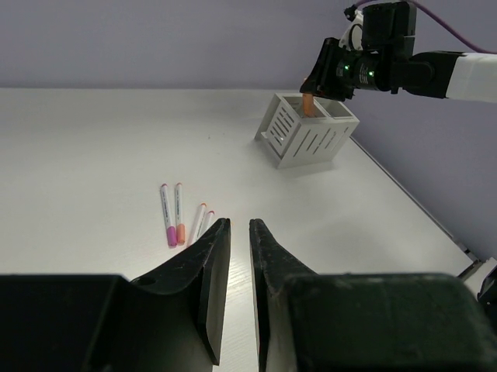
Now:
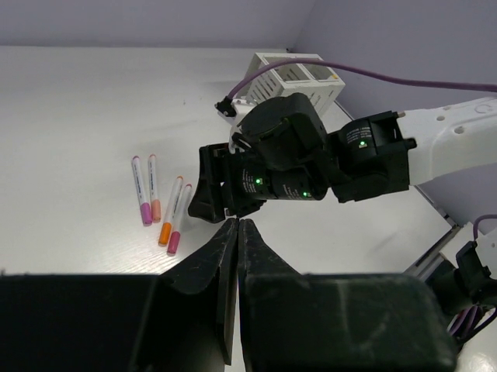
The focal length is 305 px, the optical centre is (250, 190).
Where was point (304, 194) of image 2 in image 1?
moved
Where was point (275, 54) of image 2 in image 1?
[293, 94]
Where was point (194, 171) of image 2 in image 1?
[218, 198]
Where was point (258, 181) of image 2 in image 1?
moved
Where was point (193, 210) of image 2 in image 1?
hidden
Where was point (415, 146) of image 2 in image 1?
moved
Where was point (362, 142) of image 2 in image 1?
moved
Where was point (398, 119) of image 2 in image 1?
moved
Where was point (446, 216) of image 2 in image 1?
[466, 251]
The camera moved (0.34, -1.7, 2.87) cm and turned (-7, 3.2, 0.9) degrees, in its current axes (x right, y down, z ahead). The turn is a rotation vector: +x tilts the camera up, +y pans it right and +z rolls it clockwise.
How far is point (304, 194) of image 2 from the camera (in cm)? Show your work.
Match in image 1: it moved, so can't triangulate
Depth by eye ≈ 32.6 cm
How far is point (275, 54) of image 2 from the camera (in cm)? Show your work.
Match in image 1: (293, 94)
Lens distortion: small
Corrected for the turn = (293, 94) rotated by (7, -3.2, -0.9) degrees = (275, 51)
Parallax in y = 51 − 54 = -3 px, too small to triangulate
Depth by eye ≈ 61.0 cm
